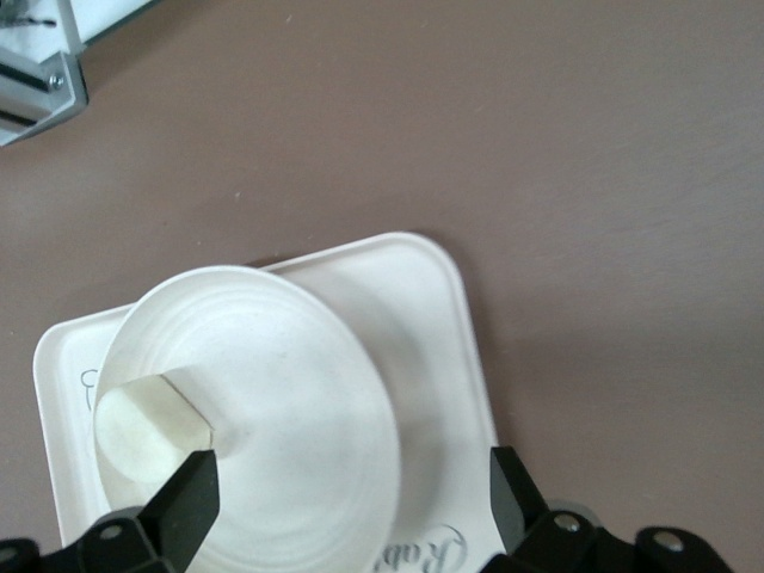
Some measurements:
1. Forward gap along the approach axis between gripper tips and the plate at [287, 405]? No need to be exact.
11 cm.
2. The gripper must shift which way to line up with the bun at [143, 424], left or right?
Left.
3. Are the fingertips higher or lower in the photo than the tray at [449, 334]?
Lower.
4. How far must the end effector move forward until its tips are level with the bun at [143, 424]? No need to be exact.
9 cm.
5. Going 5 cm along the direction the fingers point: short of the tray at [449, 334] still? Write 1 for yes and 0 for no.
1
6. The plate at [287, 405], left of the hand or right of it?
Left.
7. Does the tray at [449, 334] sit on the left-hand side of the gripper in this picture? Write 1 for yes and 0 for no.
0
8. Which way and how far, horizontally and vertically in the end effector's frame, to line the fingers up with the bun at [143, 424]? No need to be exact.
12 cm left, 3 cm down.
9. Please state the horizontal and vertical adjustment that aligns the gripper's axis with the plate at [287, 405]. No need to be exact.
5 cm left, 2 cm down.
